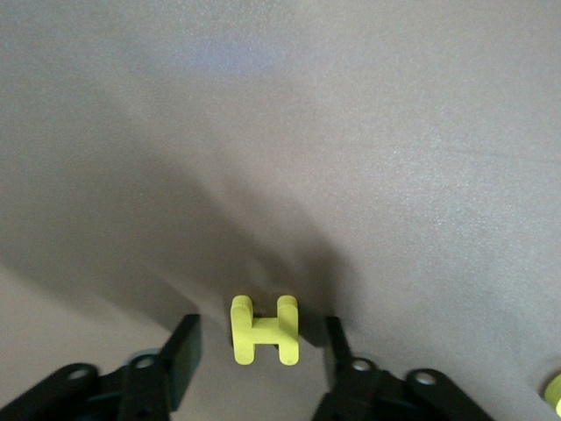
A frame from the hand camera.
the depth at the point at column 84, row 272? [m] 0.151 m from the camera.
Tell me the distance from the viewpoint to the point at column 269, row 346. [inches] I'd estimate 6.3 in.
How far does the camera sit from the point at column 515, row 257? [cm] Depth: 14.1 cm.
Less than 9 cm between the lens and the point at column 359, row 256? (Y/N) N
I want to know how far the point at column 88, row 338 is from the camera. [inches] It's about 6.4 in away.
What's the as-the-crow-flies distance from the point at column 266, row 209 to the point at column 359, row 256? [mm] Roughly 44 mm in a straight line.
